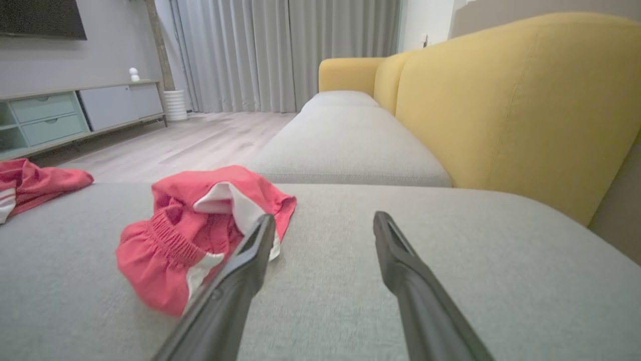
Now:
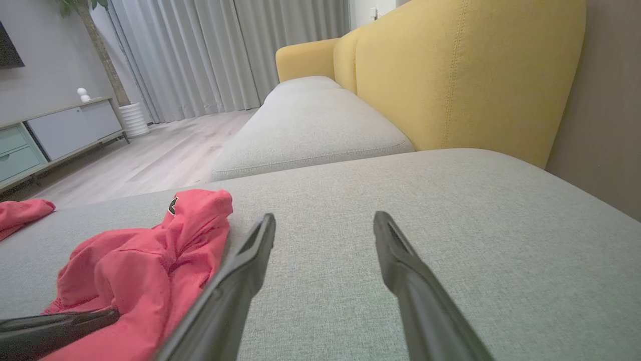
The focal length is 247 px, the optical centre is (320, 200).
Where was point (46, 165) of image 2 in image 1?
[88, 134]
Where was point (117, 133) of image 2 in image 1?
[158, 115]
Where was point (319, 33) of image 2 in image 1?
[365, 50]
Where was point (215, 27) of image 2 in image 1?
[266, 30]
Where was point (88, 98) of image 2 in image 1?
[138, 78]
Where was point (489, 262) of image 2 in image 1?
[538, 331]
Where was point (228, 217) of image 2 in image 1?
hidden
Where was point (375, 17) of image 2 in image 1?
[425, 43]
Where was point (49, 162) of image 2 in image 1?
[91, 132]
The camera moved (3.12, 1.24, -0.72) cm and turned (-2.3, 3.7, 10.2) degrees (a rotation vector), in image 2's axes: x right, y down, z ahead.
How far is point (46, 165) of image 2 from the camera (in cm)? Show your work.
Same point in image 1: (88, 134)
Lens distortion: too large to triangulate
Depth by eye ≈ 177.8 cm
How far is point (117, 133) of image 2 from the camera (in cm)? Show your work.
Same point in image 1: (158, 115)
Lens distortion: small
Corrected for the turn = (158, 115) rotated by (2.3, -3.7, -10.2) degrees = (117, 133)
Disparity in x = 117 - 117 = 0 px, too small to triangulate
Depth by eye ≈ 254.8 cm
